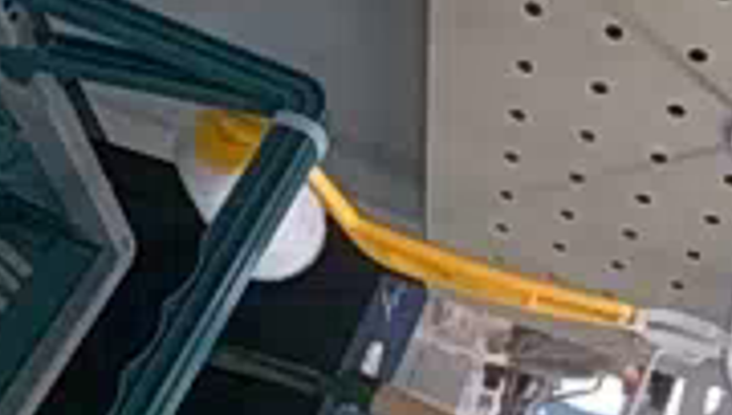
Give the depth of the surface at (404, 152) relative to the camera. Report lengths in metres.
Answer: That's 0.481 metres.
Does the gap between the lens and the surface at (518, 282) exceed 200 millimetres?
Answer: Yes.
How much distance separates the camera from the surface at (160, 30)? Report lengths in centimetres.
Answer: The surface at (160, 30) sits about 26.2 centimetres away.
